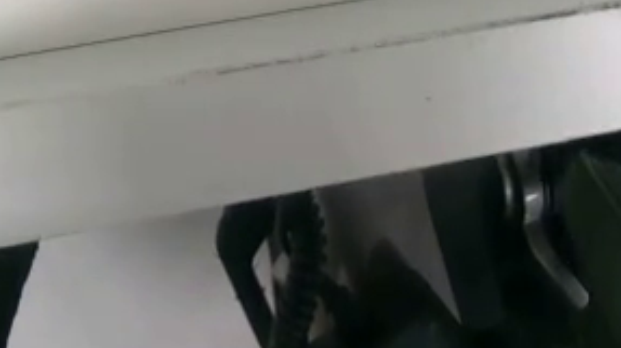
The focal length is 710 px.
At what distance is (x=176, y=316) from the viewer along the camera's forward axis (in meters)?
0.728

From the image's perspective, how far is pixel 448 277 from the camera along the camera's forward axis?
19.82 inches

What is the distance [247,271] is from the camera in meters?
0.466

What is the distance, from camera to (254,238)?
46.4cm

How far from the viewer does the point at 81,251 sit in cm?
66.5

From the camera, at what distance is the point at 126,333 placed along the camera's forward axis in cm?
70.8

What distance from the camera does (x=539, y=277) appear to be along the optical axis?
21.16 inches
